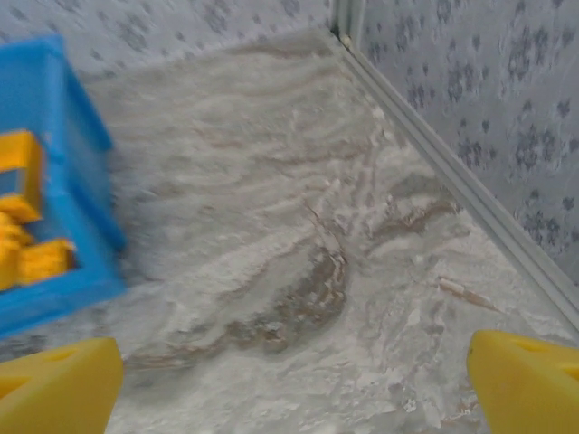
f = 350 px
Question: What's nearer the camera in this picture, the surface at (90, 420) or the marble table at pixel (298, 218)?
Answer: surface at (90, 420)

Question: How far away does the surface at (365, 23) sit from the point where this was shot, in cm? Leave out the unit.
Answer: 53.7

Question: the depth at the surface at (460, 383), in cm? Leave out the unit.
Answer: 25.1

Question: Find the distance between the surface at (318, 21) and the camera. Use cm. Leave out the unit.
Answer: 55.5

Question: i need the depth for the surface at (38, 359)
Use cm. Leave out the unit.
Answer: 7.8

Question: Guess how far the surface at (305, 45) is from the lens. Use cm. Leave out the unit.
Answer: 50.4

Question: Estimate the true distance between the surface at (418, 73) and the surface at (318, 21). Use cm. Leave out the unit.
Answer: 19.6

